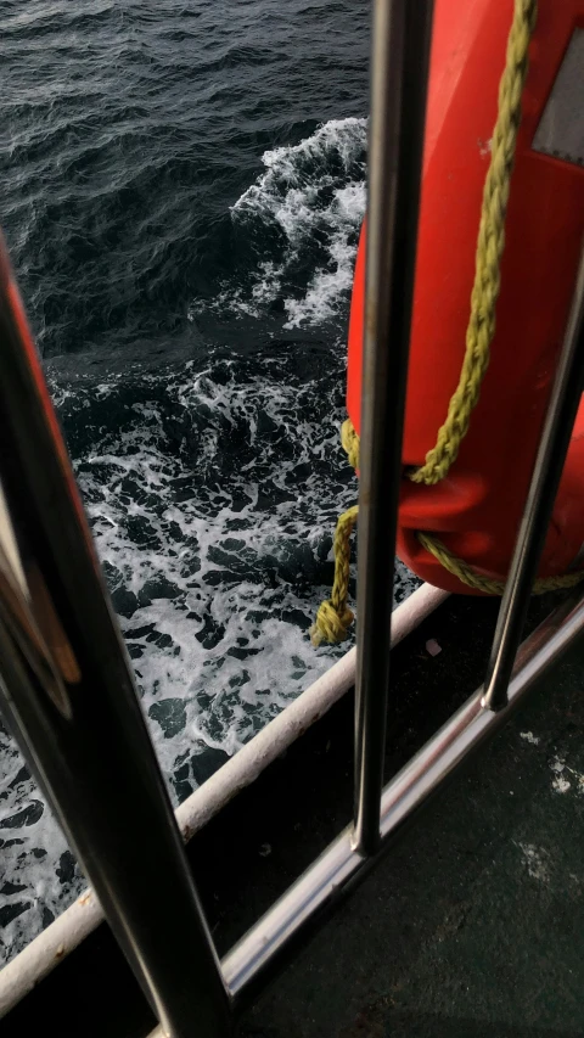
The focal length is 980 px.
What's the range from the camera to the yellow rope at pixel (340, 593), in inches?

about 36.0 in

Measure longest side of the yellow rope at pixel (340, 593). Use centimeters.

about 13.0 cm

